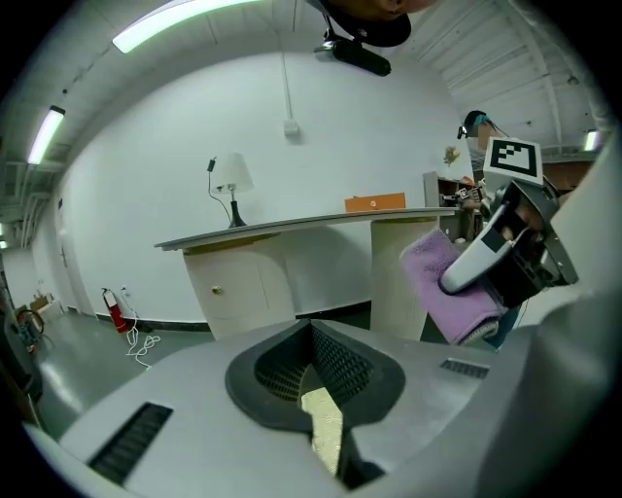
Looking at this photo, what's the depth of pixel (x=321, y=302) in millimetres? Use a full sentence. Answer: Pixel (x=321, y=302) has a depth from the camera of 1017 millimeters.
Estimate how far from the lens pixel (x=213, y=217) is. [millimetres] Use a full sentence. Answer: The depth at pixel (x=213, y=217) is 826 millimeters.
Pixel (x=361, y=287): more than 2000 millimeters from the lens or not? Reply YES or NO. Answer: NO
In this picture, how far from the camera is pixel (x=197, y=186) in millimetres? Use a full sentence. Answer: Pixel (x=197, y=186) is at a depth of 773 millimeters.
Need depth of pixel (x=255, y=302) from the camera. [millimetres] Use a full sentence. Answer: From the viewpoint of this photo, pixel (x=255, y=302) is 445 millimeters away.
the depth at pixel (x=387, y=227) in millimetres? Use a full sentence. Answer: The depth of pixel (x=387, y=227) is 505 millimeters.
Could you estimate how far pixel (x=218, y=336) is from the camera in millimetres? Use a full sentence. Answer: Pixel (x=218, y=336) has a depth from the camera of 456 millimeters.
